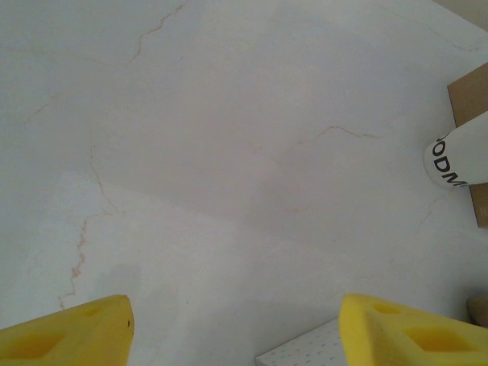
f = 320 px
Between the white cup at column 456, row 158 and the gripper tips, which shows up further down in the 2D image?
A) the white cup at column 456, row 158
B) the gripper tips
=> B)
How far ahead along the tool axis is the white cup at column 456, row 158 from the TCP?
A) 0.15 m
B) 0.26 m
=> B)
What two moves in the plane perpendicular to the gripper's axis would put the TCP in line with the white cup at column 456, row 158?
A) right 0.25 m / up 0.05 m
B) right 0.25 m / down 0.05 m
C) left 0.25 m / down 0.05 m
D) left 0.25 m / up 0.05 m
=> B)
